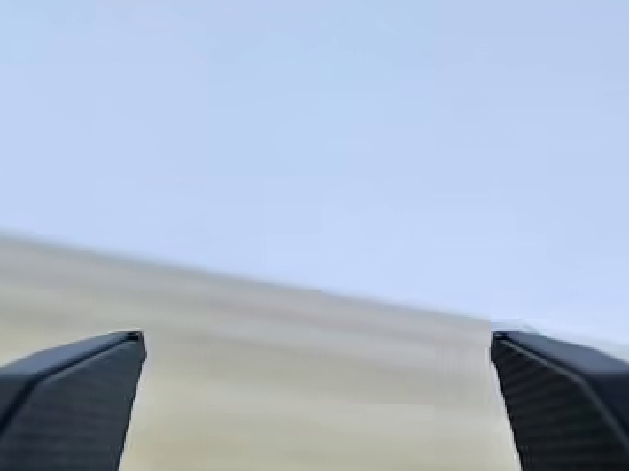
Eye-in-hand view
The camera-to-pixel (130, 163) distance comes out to 20.5 inches.
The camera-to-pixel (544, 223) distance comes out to 22.4 inches.
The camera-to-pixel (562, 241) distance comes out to 22.6 inches.
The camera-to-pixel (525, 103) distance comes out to 21.3 inches.
